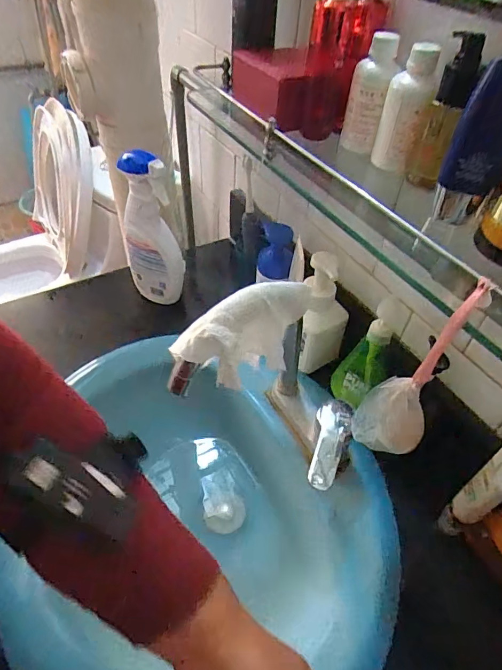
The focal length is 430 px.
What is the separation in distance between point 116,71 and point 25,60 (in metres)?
1.211

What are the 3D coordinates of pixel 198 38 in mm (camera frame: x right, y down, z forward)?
(-90, -514, 738)

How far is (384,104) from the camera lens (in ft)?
1.317

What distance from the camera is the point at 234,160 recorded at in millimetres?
784

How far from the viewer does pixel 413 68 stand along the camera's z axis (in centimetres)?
36.9

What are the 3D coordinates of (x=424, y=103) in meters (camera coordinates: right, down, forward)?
(0.151, -0.201, 0.370)

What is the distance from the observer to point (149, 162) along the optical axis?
0.541 m

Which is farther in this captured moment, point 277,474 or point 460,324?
point 277,474

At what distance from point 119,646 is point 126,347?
364mm

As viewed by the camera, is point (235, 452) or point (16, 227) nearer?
point (235, 452)

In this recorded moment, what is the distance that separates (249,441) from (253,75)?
1.519 feet

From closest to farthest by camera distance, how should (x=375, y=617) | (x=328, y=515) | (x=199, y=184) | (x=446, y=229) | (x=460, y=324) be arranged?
(x=460, y=324), (x=446, y=229), (x=375, y=617), (x=328, y=515), (x=199, y=184)

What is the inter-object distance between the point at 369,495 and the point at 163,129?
0.688 m

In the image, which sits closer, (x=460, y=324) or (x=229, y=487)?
(x=460, y=324)

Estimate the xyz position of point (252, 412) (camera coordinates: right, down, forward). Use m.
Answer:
(0.003, 0.109, 0.603)

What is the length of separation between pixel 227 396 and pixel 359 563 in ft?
0.875

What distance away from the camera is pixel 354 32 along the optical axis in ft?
1.379

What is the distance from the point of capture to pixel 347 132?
1.456 feet

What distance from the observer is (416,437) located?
0.363 meters

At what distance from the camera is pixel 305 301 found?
439mm

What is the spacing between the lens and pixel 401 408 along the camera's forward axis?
35.8 cm

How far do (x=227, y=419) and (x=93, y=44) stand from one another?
62.9 cm

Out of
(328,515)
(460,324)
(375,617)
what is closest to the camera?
(460,324)
